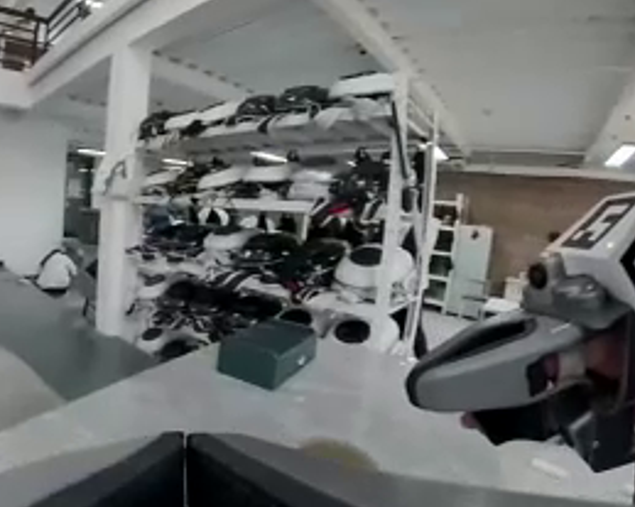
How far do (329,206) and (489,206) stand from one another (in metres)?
5.787

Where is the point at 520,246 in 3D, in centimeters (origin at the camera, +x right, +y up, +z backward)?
(345.5, 11.7, -637.8)

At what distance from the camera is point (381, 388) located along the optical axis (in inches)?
33.74

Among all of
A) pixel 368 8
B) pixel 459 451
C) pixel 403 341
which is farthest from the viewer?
pixel 368 8

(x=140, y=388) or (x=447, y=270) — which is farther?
(x=447, y=270)

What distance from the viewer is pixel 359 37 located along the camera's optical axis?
2664 mm

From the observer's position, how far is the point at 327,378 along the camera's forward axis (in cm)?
87.5

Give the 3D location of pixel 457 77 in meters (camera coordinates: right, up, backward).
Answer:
(1.537, 1.794, -3.810)

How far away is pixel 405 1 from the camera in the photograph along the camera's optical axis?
2.503 metres

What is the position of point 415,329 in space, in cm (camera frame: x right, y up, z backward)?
(57.4, -43.1, -221.0)

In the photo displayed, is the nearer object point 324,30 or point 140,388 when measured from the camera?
point 140,388

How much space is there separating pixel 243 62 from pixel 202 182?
6.796 feet

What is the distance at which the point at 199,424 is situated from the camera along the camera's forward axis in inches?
22.52

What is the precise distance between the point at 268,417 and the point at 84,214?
20.364 feet

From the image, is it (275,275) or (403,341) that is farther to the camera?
(403,341)

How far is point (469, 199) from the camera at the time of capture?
6.804 metres

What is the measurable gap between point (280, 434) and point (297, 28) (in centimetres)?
320.1

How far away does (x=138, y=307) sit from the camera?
100.66 inches

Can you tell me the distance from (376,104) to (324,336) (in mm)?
1174

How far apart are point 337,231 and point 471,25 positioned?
6.707ft

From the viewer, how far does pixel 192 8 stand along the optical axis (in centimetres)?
205.9

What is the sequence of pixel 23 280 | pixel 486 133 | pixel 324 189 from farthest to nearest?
pixel 486 133 → pixel 23 280 → pixel 324 189

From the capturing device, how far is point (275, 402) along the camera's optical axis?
2.327 feet
